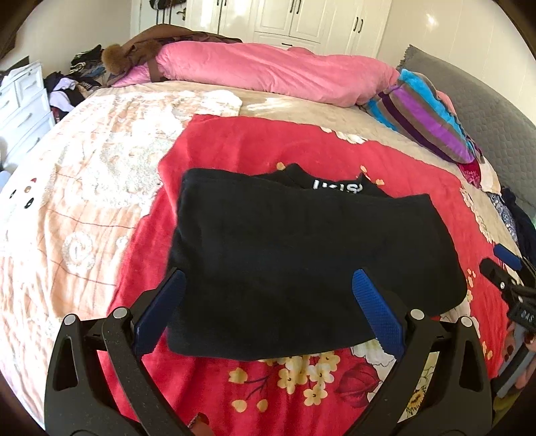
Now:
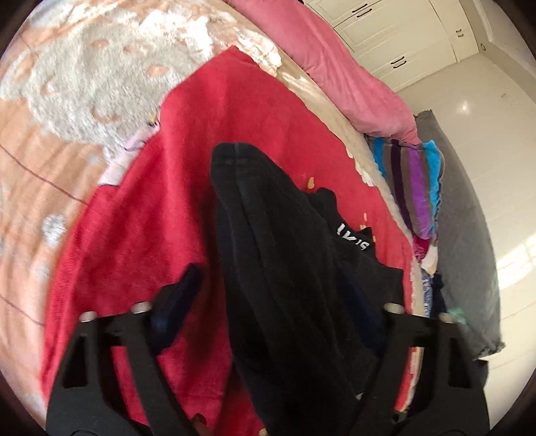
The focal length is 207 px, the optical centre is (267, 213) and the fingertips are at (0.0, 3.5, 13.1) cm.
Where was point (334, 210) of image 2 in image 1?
[302, 174]
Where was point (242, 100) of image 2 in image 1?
[201, 146]
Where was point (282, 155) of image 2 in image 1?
[239, 161]
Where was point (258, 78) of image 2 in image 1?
[214, 125]
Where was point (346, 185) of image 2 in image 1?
[325, 153]
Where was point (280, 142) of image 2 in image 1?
[237, 154]
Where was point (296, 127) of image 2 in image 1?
[256, 137]
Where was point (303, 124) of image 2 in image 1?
[263, 132]
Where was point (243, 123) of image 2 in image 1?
[205, 157]
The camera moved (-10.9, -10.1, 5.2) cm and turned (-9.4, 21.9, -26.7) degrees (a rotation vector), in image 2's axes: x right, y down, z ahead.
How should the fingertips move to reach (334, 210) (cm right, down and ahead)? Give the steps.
Same point in image 1: (302, 174)
Lens distortion: small
Corrected for the turn = (302, 174) rotated by (9.4, -21.9, 26.7) degrees = (247, 141)
Parallax in x = 247 − 334 = -87 px
Pixels from centre = 247 − 267 = -20 px
Depth = (focal length × move right − pixels from centre × move ahead) ÷ parallax = (207 × (-10.9) − (-20) × 5.2) ÷ (-87) = (-2256.3 − (-104)) ÷ (-87) = -2152.3 ÷ (-87) = 24.7 cm
Right of the camera ≈ 8.2 cm
Down from the camera ≈ -0.5 cm
Offset = (right, down, depth) − fingertips = (8.2, -0.5, 24.7) − (0.0, 3.5, 13.1) = (8.2, -4.0, 11.6) cm
Between the fingers? no
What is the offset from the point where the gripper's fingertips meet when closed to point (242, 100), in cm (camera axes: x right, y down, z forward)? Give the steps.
Same point in image 1: (201, 146)
Lens distortion: significant, but it mostly cancels in the depth
Corrected for the turn = (201, 146) rotated by (9.4, -21.9, 26.7) degrees = (150, 37)
Parallax in x = 150 − 242 = -92 px
Pixels from centre = 150 − 267 = -117 px
Depth = (focal length × move right − pixels from centre × move ahead) ÷ parallax = (207 × (-10.9) − (-117) × 5.2) ÷ (-92) = (-2256.3 − (-608.4)) ÷ (-92) = -1647.9 ÷ (-92) = 17.9 cm
Right of the camera ≈ -2.5 cm
Down from the camera ≈ -11.0 cm
Offset = (right, down, depth) − fingertips = (-2.5, -11.0, 17.9) − (0.0, 3.5, 13.1) = (-2.5, -14.5, 4.8) cm
Between the fingers? no
